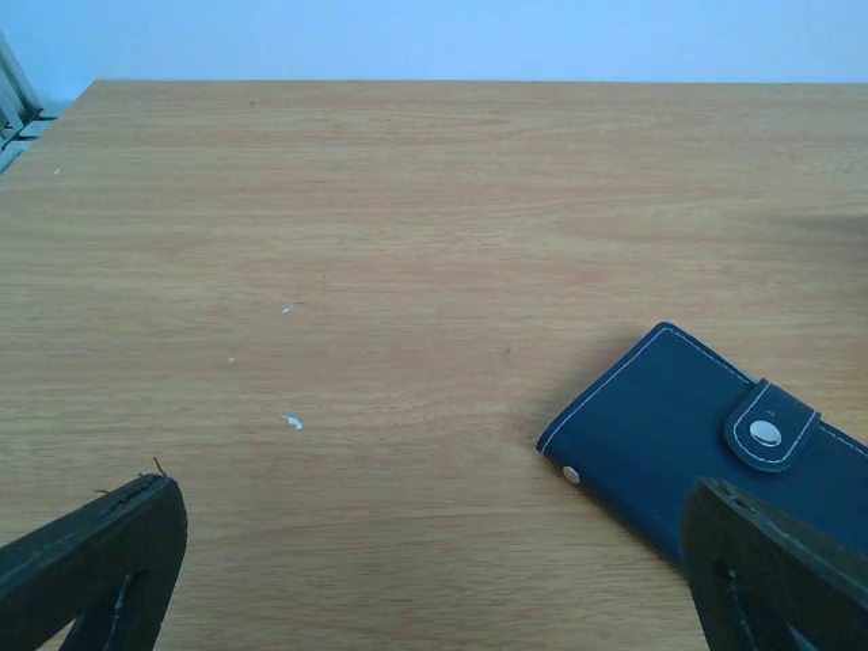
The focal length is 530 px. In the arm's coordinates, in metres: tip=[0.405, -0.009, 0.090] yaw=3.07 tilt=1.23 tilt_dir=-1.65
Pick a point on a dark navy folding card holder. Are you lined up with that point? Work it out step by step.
Dark navy folding card holder: at (673, 417)
Where the gripper would land if it went straight down: (426, 635)
Offset right in the image ≈ 0.084 m
Offset up in the image ≈ 0.063 m
Image right, in the arm's axes = (cos(yaw), sin(yaw)) = (cos(3.07), sin(3.07)) = (-0.997, 0.072)
Image up, in the arm's axes = (-sin(yaw), cos(yaw)) = (-0.072, -0.997)
Move = offset right × image right + offset up × image up = 0.084 × (-0.997, 0.072) + 0.063 × (-0.072, -0.997) = (-0.088, -0.057) m
Goal = tip + move = (0.405, -0.009) + (-0.088, -0.057) = (0.317, -0.066) m
Length of the move = √((-0.088)² + (-0.057)²) = 0.105 m
Lined up (within 0.02 m)? 0.105 ≥ 0.02, so no
